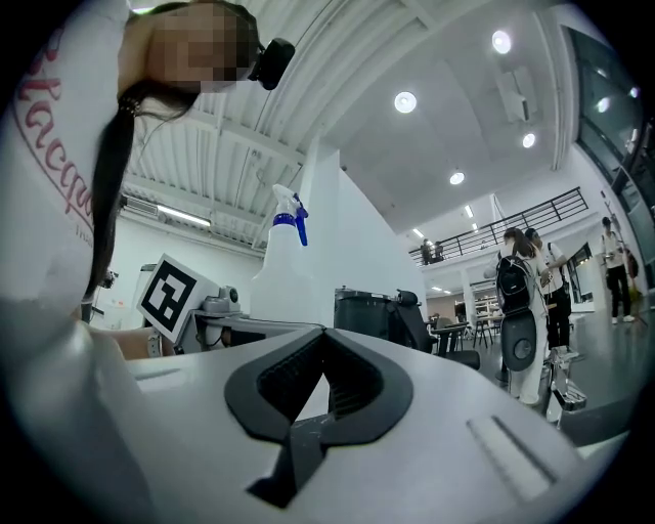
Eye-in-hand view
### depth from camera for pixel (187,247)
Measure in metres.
The estimated depth of pixel (187,247) from the camera is 3.05m.

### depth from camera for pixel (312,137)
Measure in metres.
The estimated depth of pixel (312,137) from the camera is 1.38m.

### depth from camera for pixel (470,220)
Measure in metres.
The estimated depth of pixel (470,220) from the camera is 5.36m.

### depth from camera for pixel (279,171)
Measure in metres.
The estimated depth of pixel (279,171) from the camera is 1.81m.

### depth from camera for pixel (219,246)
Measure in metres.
The estimated depth of pixel (219,246) from the camera is 3.41m.

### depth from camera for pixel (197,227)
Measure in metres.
The estimated depth of pixel (197,227) from the camera is 3.18m.

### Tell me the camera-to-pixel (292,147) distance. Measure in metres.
The distance between the lens and pixel (292,147) is 1.50m.

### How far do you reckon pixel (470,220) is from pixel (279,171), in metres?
The Euclidean distance from pixel (470,220) to pixel (279,171) measures 7.81m.

